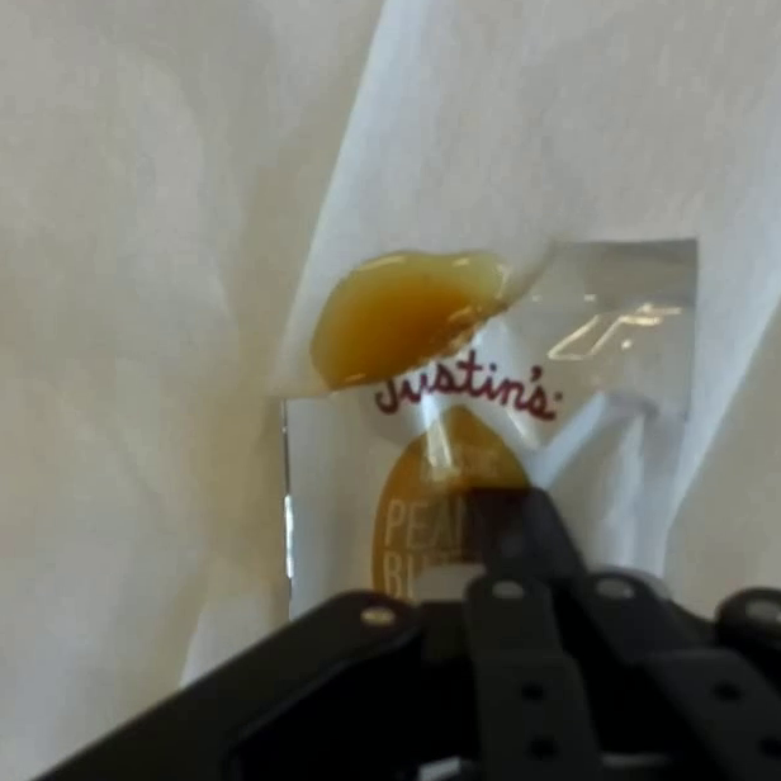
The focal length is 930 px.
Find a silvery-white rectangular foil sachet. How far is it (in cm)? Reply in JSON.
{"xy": [500, 439], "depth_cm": 15.8}
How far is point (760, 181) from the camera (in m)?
0.152
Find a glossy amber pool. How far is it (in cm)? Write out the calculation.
Location: (405, 311)
Opposite edges: (309, 349), (504, 267)
Apparent size = √((504 − 309)² + (349 − 267)²) = 212 px
Actual size ≈ 3.7 cm
Distance = focal length × actual size / apparent size = 930 × 3.7 / 212 = 16.2 cm
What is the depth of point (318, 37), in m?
0.147
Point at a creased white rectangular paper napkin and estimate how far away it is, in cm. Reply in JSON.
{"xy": [34, 388], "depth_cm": 17.1}
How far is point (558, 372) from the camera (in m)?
0.155
